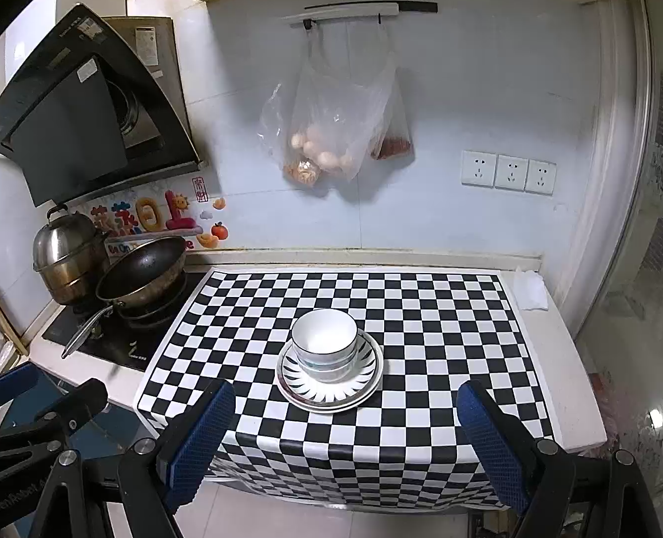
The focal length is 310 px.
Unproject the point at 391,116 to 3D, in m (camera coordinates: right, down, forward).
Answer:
(0.126, -0.333, 0.598)

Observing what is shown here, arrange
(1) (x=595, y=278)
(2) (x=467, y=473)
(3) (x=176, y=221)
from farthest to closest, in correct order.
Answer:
(3) (x=176, y=221)
(1) (x=595, y=278)
(2) (x=467, y=473)

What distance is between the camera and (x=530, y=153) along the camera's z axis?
60.2 centimetres

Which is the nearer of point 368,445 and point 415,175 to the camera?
point 368,445

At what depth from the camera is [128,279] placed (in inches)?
31.63

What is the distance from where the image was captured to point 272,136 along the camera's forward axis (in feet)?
1.986

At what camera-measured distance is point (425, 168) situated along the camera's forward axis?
0.694 meters

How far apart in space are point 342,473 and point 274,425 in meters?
0.154

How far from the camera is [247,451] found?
48.4cm

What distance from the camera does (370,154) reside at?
0.648m

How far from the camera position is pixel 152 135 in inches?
25.92

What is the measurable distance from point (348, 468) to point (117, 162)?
0.809 meters

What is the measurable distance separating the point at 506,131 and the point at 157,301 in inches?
38.10

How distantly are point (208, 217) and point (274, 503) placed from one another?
3.589 feet

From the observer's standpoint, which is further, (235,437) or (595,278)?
(595,278)

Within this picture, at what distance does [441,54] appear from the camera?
20.52 inches

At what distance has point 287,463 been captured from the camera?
0.474 m

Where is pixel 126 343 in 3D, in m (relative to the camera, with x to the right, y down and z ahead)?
(-0.557, 0.187, 0.676)

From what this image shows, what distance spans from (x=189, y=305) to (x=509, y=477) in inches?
33.10

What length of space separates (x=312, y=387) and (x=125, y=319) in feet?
1.887

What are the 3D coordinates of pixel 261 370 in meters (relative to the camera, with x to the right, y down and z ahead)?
(-0.146, 0.206, 0.593)

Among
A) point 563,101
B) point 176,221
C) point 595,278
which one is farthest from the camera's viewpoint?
point 176,221

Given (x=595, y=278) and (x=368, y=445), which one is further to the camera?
(x=595, y=278)
